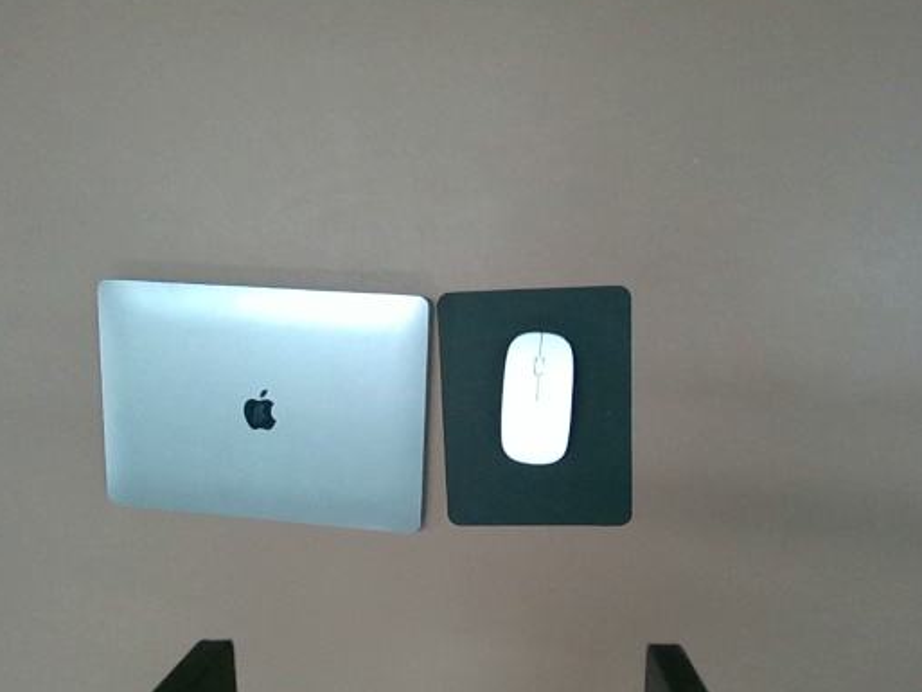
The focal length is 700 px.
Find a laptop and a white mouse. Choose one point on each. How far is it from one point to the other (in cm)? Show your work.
Laptop: pixel (259, 403), depth ≈ 62.3 cm
White mouse: pixel (540, 358), depth ≈ 58.4 cm
Gap across the image ≈ 25.1 cm
Depth gap = 62.3 − 58.4 = 3.9 cm
Straight-line distance = √(gap across the image² + depth gap²) = √(25.1² + 3.9²) = 25.4 cm
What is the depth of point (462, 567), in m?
0.640
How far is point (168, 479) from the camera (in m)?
0.650
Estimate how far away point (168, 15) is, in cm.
58.3
